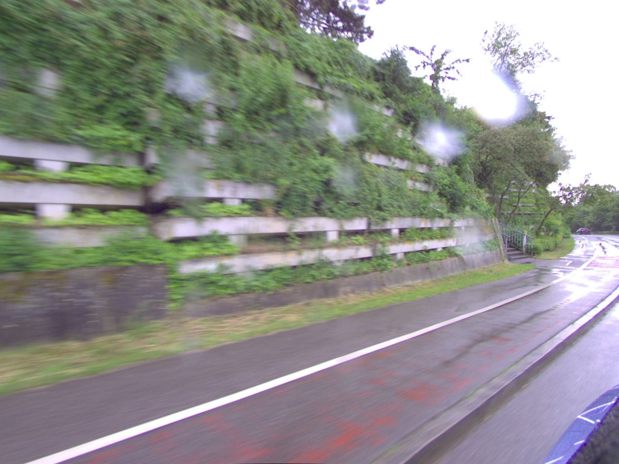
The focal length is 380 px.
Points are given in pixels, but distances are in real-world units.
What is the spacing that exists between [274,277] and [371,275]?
8.97ft

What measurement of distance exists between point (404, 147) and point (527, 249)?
11.6 m

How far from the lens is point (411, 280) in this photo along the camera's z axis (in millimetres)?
9476

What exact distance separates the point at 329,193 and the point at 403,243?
9.54 feet

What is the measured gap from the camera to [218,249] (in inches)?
229

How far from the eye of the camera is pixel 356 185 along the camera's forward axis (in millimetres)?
8605

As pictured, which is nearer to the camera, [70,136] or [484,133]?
[70,136]

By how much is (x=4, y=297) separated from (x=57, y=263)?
61cm

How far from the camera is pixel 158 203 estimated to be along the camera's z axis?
619cm

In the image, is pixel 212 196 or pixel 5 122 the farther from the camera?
pixel 212 196

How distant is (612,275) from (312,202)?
10486 mm

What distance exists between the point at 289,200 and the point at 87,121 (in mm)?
3451

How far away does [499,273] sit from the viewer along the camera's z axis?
12.3m

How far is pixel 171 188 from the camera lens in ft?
18.0

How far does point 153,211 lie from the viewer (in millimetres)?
6605

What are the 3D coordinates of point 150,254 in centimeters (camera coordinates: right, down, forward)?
(-213, 29, 501)

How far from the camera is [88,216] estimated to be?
5.22 metres

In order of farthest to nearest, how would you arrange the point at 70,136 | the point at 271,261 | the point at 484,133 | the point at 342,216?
the point at 484,133 → the point at 342,216 → the point at 271,261 → the point at 70,136

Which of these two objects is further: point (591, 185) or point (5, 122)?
point (591, 185)

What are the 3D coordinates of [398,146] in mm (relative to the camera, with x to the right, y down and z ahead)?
(2527, -2367, 11185)

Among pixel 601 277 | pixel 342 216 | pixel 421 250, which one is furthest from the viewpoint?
pixel 601 277

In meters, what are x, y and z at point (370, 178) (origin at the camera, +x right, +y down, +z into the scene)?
(1.39, -1.17, 8.93)

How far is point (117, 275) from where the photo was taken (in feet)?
15.2
